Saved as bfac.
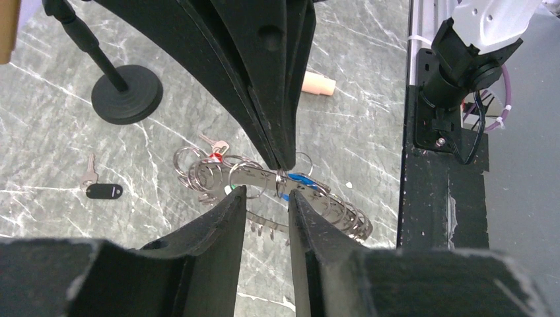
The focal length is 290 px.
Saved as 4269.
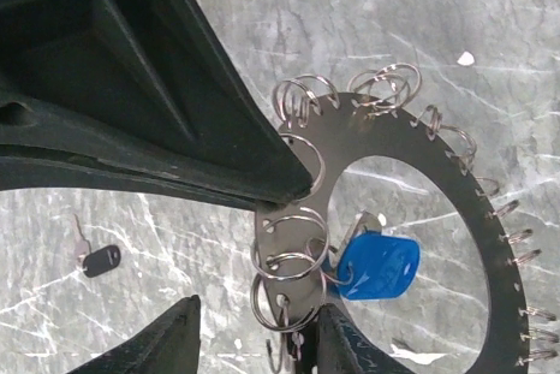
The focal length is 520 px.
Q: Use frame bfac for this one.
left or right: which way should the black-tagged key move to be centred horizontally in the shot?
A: right
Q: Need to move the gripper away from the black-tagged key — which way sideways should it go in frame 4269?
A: right
